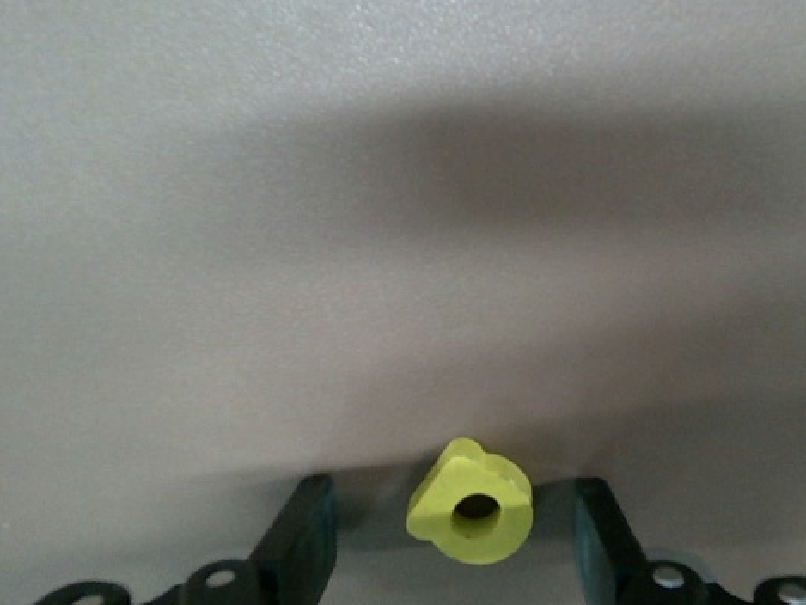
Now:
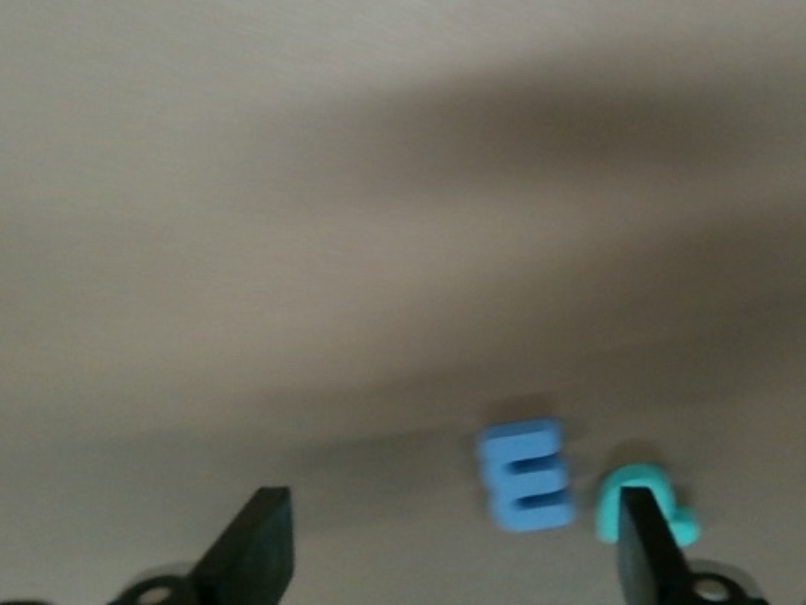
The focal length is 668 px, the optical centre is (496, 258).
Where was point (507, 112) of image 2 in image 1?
[616, 318]
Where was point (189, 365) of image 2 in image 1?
hidden
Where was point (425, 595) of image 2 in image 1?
out of view
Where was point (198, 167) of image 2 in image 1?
[223, 371]
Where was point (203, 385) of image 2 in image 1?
out of view
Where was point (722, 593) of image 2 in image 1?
on the gripper
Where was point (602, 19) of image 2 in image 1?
[743, 211]
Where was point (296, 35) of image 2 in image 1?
[354, 220]
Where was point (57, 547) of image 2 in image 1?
out of view
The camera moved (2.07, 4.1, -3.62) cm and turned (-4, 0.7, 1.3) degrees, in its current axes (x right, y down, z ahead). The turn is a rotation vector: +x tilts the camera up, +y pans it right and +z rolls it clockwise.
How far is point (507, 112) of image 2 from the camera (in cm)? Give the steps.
Same point in image 1: (616, 318)
Lens distortion: small
With the camera's turn undone = (616, 318) rotated by (4, -0.7, -1.3) degrees = (608, 269)
Parallax in y = 269 - 112 = 157 px
Pixels from centre = 269 - 258 = 11 px
Depth = (focal length * move down - pixels from centre * move ahead) / parallax = (668 * 4.1 - 11 * (-3.62)) / 157 = (2738.8 - (-39.82)) / 157 = 2778.62 / 157 = 17.7 cm
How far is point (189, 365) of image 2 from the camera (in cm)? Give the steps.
Same point in image 1: hidden, so can't triangulate
Depth by eye ≈ 20.2 cm
